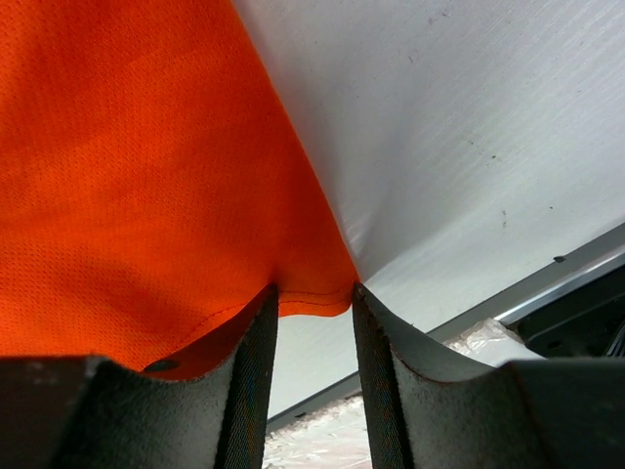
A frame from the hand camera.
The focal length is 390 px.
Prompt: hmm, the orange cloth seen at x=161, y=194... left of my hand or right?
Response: Left

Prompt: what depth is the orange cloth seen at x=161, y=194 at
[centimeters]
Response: 11.0 cm

